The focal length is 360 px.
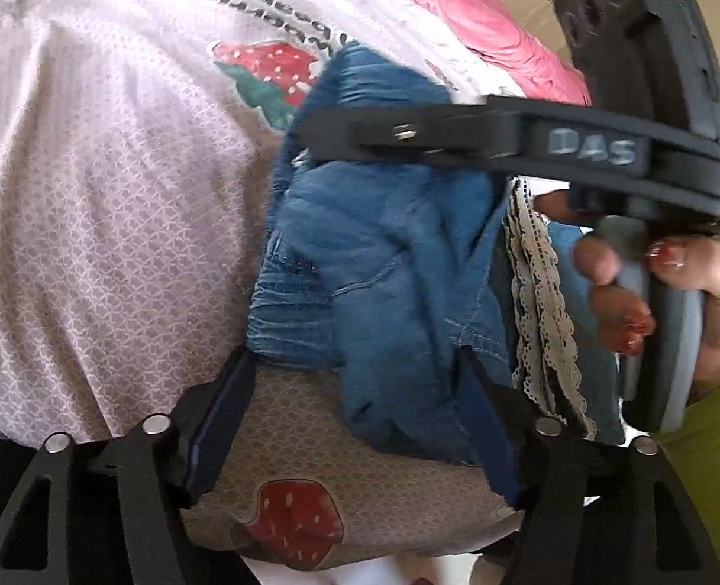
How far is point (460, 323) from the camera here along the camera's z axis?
12.1cm

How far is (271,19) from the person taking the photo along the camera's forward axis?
0.222m

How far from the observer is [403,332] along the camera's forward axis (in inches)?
4.45

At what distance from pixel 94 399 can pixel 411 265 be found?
0.346 ft

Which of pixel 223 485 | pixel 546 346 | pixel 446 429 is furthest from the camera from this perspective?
pixel 546 346

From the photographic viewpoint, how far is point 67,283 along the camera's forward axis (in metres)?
0.085

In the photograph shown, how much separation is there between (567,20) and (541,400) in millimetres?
206

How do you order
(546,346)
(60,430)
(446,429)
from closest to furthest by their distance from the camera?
(60,430) → (446,429) → (546,346)

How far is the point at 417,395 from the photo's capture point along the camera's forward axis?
0.380ft

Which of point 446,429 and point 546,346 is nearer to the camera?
point 446,429

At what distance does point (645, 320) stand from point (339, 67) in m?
0.148

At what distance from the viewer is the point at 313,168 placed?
114mm

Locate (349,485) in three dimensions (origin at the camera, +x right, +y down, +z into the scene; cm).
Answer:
(-0.4, 7.4, 12.6)

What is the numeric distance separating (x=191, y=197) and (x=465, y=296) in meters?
0.103

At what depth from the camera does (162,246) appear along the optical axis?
107 millimetres

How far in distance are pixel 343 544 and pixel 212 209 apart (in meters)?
0.145

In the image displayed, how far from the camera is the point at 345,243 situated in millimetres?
109

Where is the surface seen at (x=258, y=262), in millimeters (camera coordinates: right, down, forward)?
(-37, -11, 129)

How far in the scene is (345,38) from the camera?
27.4cm

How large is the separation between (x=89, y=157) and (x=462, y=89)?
47.2 centimetres

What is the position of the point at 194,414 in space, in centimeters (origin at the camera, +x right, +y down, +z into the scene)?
(-3.9, 3.0, 7.8)

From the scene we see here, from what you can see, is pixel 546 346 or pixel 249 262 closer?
pixel 249 262
